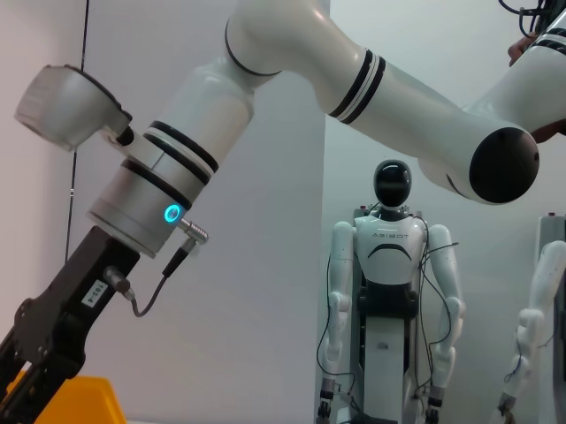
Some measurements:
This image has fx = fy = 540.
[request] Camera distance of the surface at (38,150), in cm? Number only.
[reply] 81.7
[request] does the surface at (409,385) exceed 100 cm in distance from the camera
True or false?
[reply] true
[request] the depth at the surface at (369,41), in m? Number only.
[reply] 2.880
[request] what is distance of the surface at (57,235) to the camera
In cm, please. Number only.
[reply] 86.0
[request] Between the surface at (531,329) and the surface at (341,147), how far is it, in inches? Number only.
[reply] 49.2
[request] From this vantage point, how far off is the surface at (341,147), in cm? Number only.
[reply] 285.6
